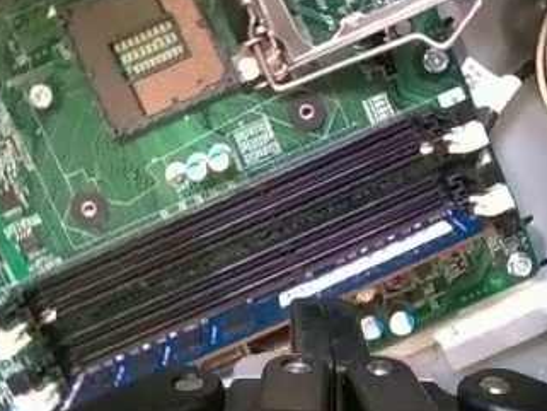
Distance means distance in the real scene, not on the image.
distance between the point at 328,360 and the point at 91,347: 11.0 centimeters
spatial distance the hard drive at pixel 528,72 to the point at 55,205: Not found
which nearer the point at 292,341 or the point at 474,16: The point at 292,341
the CPU socket at pixel 147,52 z-depth: 20.2 centimeters
